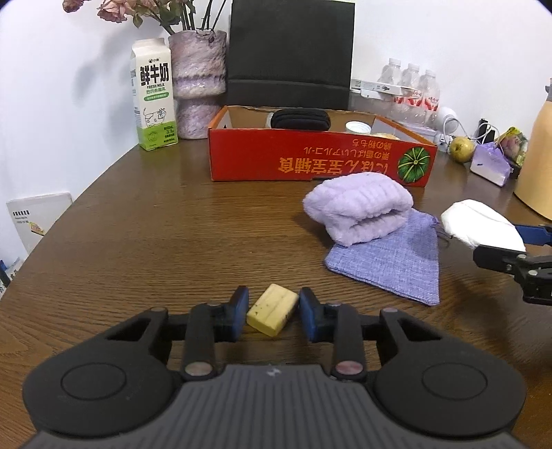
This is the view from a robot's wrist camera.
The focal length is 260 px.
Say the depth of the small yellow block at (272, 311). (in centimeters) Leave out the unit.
15.2
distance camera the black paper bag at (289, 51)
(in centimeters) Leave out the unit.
42.5
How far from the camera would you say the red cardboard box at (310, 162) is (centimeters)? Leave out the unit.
32.0
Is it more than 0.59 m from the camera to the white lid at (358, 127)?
No
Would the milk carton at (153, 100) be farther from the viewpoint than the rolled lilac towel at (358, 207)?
Yes
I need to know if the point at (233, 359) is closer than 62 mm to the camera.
No
